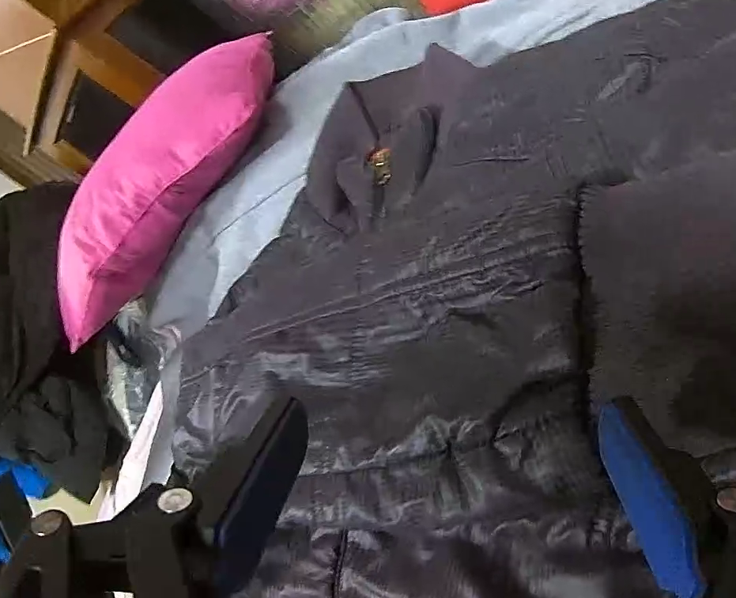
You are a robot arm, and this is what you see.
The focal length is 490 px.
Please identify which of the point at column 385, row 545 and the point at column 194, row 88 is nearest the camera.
the point at column 385, row 545
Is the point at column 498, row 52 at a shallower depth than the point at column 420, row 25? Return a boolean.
true
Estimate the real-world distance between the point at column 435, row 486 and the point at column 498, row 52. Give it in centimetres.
30.7 cm
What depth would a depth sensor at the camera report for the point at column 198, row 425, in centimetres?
35.2 cm
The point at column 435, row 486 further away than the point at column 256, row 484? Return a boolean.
true
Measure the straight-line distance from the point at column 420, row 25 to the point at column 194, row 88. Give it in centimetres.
24.2 cm
